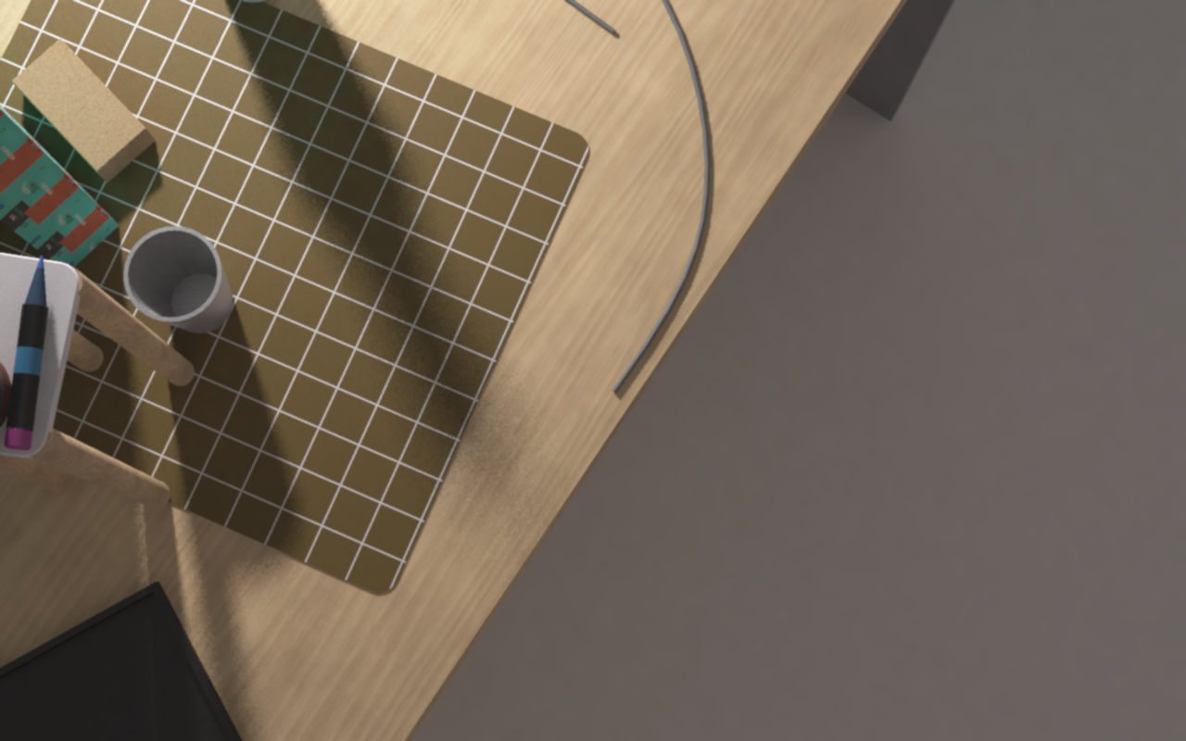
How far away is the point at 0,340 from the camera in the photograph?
1.046 m

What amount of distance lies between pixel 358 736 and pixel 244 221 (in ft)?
1.256

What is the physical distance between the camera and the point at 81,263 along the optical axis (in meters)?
1.361

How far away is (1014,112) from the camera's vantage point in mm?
2264

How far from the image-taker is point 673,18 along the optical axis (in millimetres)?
1390

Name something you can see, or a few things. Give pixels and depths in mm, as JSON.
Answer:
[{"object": "box", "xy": [83, 110], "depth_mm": 1350}, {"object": "marker", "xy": [28, 364], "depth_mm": 1030}]

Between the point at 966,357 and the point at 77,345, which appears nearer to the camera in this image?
the point at 77,345

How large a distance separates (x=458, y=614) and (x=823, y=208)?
1.064 m

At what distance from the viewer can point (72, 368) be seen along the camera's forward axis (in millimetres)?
1348

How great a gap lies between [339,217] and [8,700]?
16.37 inches

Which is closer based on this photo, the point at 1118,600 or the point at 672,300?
the point at 672,300

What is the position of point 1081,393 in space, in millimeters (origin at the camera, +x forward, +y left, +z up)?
(2204, -580, -27)

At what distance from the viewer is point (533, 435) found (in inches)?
52.76

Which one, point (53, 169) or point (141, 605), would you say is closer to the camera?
point (53, 169)

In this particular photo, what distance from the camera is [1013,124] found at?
2.261 m

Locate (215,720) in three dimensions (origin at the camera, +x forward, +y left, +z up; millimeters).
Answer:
(1303, 265, -245)

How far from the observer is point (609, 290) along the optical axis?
1359 mm

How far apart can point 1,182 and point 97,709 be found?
0.382m
